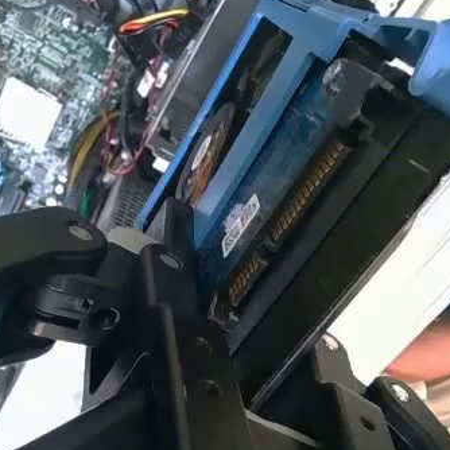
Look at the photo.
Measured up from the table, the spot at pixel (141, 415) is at 38 cm.
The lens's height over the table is 44 cm.
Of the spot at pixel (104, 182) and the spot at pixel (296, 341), the spot at pixel (296, 341) is higher.
